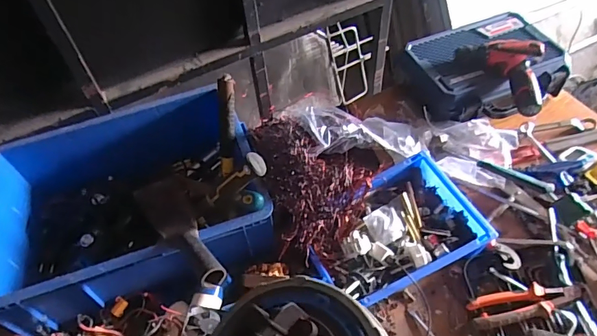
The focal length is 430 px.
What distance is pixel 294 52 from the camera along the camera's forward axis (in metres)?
1.401

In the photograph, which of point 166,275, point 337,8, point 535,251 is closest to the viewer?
point 166,275

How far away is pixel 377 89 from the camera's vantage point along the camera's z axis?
4.478ft

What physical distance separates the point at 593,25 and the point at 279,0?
181.2 cm

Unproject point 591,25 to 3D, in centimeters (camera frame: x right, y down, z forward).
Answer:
(139.1, -67.8, 210.4)

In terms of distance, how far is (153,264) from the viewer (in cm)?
69.9

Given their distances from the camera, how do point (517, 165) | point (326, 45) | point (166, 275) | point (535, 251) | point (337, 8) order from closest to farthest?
point (166, 275), point (535, 251), point (517, 165), point (337, 8), point (326, 45)

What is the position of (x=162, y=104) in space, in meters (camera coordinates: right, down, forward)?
(-0.290, -0.137, 0.920)

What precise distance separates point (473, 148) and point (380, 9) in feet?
1.437

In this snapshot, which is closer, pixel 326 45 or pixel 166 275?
pixel 166 275

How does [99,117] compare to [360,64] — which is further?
[360,64]

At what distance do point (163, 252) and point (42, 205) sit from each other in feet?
1.193

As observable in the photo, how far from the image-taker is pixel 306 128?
85.2 cm

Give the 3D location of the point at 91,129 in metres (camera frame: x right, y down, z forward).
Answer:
(-0.434, -0.081, 0.896)

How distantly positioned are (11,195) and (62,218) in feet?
0.362

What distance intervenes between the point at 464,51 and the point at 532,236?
452 mm

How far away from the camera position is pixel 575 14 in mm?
2022

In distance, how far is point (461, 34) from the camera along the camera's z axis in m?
1.117

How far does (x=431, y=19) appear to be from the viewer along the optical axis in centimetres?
180.8

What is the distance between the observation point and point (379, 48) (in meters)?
1.241

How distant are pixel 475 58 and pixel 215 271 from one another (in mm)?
790

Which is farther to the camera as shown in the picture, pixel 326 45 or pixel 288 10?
pixel 326 45

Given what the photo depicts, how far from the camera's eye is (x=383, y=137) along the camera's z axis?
940 mm
